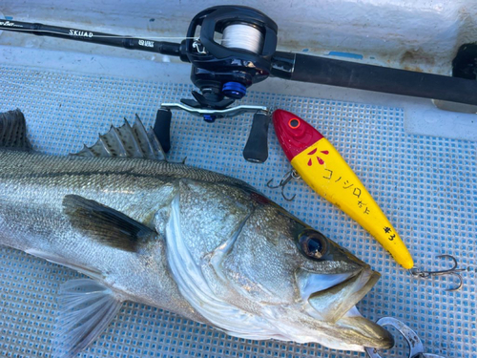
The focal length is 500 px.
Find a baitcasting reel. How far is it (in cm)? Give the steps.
Location: (227, 71)
Endpoints: (237, 6), (244, 157)
Apparent size = sqrt((244 - 237)**2 + (157 - 6)**2) = 151 px
True size ~ 12.6 cm
Distance from the camera = focal length * true size / apparent size = 500 * 12.6 / 151 = 41.7 cm
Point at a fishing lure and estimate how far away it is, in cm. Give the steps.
Location: (336, 180)
Endpoints: (273, 114), (412, 266)
Apparent size = sqrt((412 - 273)**2 + (266 - 114)**2) = 206 px
True size ~ 18.7 cm
Distance from the camera = focal length * true size / apparent size = 500 * 18.7 / 206 = 45.4 cm
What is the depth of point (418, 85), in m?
0.46
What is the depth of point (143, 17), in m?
0.55
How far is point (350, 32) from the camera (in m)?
0.52
